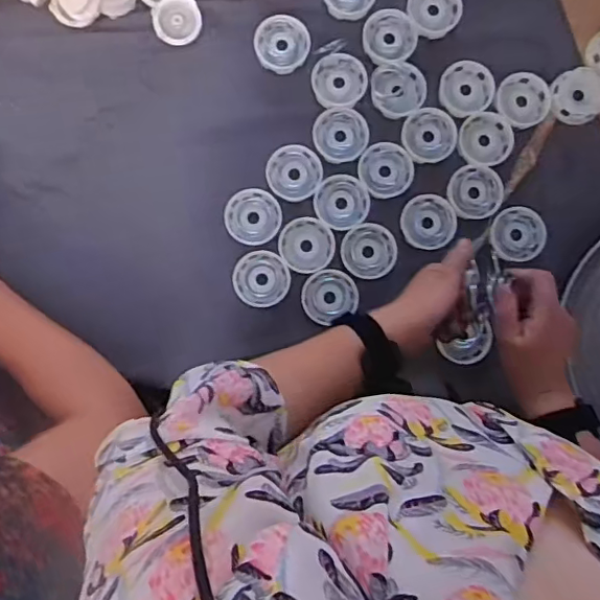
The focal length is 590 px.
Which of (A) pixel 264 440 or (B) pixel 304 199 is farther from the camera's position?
(B) pixel 304 199

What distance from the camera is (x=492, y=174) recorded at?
64.8 centimetres

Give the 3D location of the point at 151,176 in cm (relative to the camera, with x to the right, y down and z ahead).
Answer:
(-16.8, -14.0, 67.0)

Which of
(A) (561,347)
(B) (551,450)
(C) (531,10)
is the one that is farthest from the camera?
(C) (531,10)

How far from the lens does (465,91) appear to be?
2.114ft

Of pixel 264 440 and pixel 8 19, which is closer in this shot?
pixel 264 440

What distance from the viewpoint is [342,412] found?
1.180 feet

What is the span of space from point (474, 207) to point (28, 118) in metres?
0.50

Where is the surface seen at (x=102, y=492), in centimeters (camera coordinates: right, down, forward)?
(-10.8, 10.6, 32.6)

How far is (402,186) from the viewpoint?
2.129ft

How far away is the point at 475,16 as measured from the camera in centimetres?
65.9

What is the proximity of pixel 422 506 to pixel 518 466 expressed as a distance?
0.08 meters

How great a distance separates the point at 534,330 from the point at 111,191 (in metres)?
0.47

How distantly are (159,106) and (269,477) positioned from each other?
50.3 centimetres

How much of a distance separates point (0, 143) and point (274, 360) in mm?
431

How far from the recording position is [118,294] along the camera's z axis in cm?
66.4

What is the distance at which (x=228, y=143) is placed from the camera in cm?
66.9

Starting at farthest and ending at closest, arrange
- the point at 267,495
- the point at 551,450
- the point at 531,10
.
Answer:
the point at 531,10, the point at 551,450, the point at 267,495

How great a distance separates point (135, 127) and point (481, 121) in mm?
384

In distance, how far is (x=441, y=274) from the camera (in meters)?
0.50

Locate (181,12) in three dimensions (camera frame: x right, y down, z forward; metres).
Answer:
(-0.130, -0.315, 0.649)

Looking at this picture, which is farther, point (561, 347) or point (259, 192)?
point (259, 192)

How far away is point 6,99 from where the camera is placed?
0.65m
